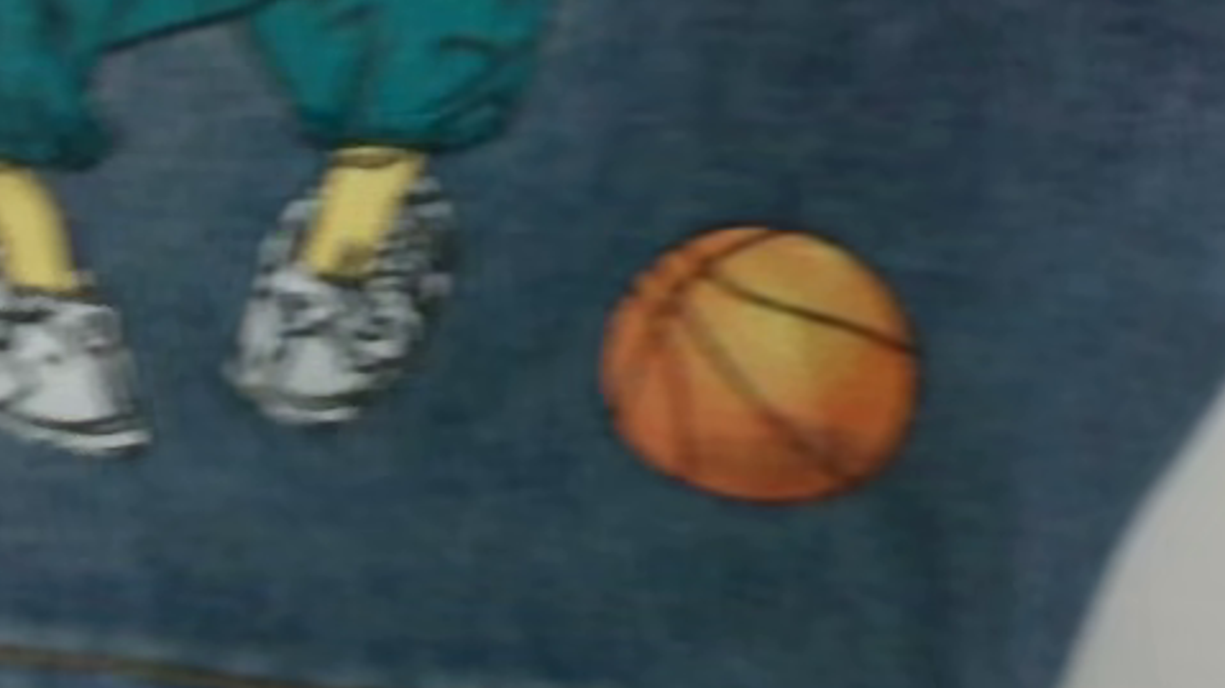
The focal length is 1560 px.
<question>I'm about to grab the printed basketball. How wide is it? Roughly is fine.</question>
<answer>32 mm</answer>
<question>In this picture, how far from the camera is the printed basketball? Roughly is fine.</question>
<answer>153 mm</answer>
